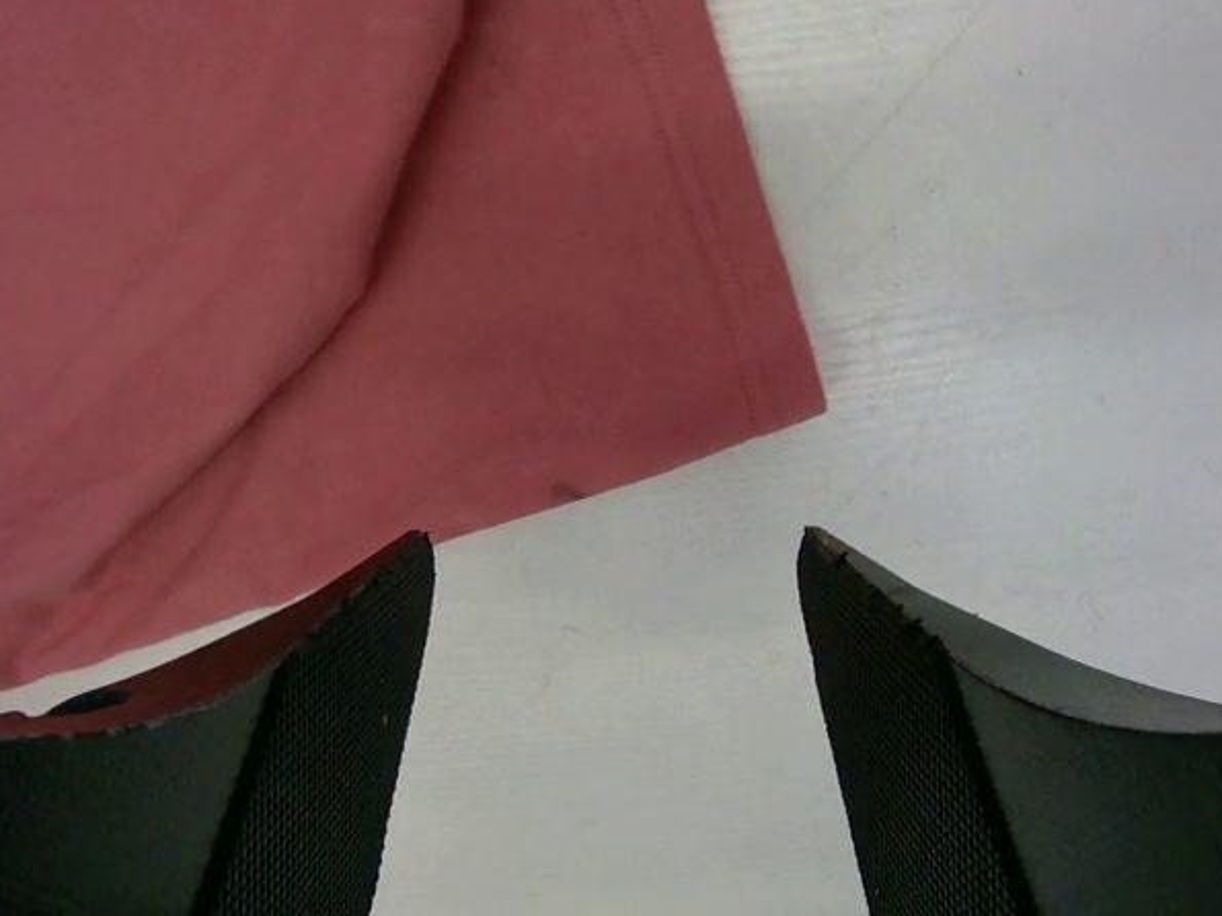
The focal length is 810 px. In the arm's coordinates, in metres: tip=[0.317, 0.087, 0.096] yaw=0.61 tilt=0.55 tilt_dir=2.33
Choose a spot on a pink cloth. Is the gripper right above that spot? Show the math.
Pink cloth: at (364, 237)
Spot straight below the gripper: (647, 402)
Offset right in the image ~ -0.072 m
Offset up in the image ~ 0.048 m
Image right, in the arm's axes = (cos(yaw), sin(yaw)) = (cos(0.61), sin(0.61)) = (0.820, 0.573)
Image up, in the arm's axes = (-sin(yaw), cos(yaw)) = (-0.573, 0.820)
Move = offset right * image right + offset up * image up = -0.072 * (0.820, 0.573) + 0.048 * (-0.573, 0.820) = (-0.087, -0.002) m
Target = tip + move = (0.317, 0.087) + (-0.087, -0.002) = (0.230, 0.085) m
Length of the move = sqrt((-0.087)**2 + (-0.002)**2) = 0.087 m
Lined up (within 0.02 m)? 0.087 >= 0.02, so no
